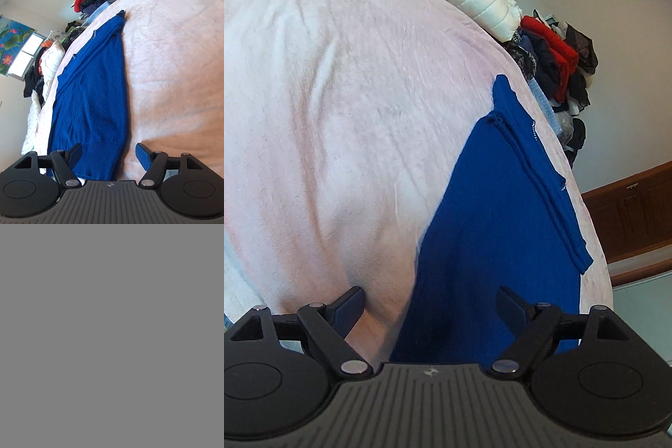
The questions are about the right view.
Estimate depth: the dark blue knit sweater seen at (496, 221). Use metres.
0.267 metres.

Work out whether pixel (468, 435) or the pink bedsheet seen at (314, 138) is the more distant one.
The pink bedsheet seen at (314, 138).

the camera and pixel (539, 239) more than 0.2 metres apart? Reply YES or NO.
YES.

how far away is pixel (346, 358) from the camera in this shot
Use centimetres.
6.1 centimetres.

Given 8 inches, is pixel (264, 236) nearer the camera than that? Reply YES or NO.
YES.

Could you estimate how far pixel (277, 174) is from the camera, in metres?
0.109 metres.

